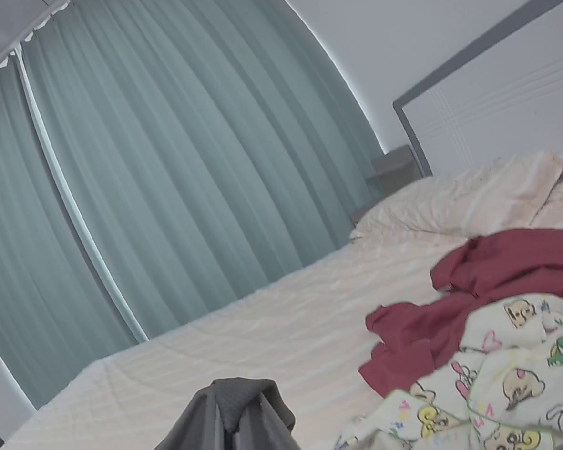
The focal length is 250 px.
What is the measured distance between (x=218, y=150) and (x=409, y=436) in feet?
4.487

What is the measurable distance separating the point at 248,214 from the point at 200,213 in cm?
26.0

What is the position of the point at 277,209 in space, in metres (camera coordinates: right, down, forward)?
(-0.020, -0.085, 1.367)

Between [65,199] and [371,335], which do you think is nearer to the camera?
[371,335]

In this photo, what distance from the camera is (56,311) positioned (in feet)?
3.818

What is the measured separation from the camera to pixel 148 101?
124.0 centimetres

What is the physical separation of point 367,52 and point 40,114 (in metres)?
2.019

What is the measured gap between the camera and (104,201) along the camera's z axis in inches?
47.77

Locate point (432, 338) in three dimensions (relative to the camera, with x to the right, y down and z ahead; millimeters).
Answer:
(216, 146, 305)

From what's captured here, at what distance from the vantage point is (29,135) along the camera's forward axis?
1103 mm

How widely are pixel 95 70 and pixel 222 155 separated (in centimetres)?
106.0

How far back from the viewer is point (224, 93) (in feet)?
4.296

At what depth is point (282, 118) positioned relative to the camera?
1.368 metres

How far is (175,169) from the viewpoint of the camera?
1.276 metres

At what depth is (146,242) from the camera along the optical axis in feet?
4.130

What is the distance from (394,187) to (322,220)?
42.8 centimetres

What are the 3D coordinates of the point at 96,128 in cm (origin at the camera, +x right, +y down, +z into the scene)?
(-108.1, -63.3, 119.1)

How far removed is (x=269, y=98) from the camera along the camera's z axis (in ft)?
4.440

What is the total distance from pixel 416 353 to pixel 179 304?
51.75 inches

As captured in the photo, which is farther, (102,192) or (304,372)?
(102,192)

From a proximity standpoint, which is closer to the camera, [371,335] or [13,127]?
[371,335]
